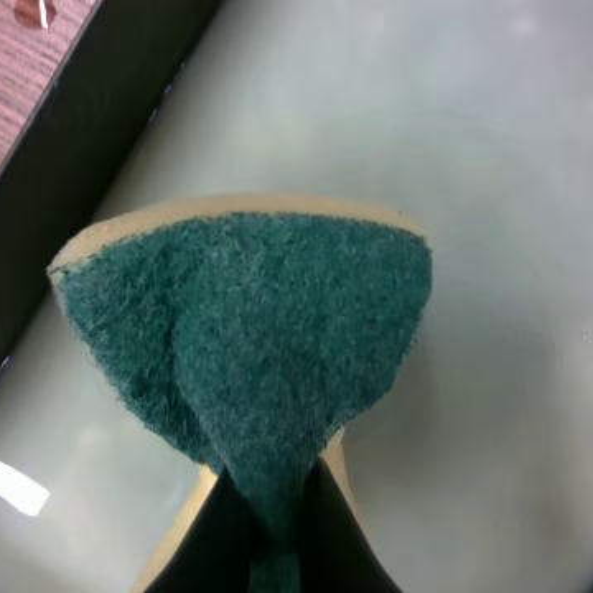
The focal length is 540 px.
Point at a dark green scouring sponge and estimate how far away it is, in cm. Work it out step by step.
Location: (242, 298)
Edges: (157, 433), (428, 248)
Size in pixels = √((428 − 157)² + (433 − 248)²) = 328 px
Physical size ≈ 5.1 cm
Depth = focal length × physical size / size in pixels = 540 × 5.1 / 328 = 8.4 cm
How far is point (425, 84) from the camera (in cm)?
13.8
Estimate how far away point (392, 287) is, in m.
0.082
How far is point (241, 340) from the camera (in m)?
0.078
